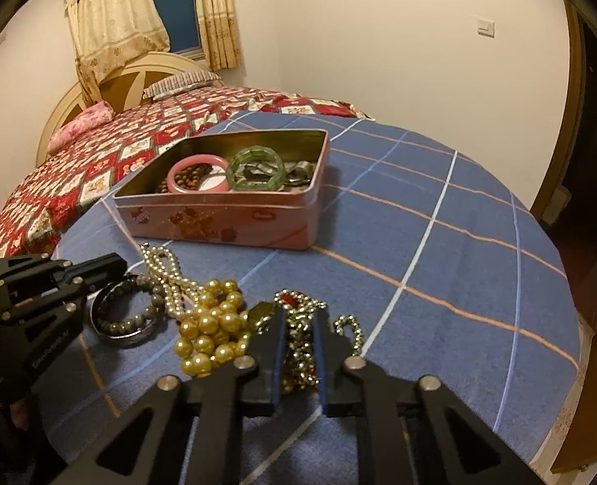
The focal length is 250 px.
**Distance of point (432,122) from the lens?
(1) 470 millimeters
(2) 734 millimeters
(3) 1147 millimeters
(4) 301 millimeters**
(3) 1147 millimeters

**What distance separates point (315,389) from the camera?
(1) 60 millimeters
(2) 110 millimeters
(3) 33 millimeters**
(2) 110 millimeters

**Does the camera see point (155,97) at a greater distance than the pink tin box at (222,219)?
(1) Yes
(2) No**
(1) Yes

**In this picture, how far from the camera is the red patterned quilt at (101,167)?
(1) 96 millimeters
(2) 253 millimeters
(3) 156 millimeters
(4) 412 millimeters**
(4) 412 millimeters

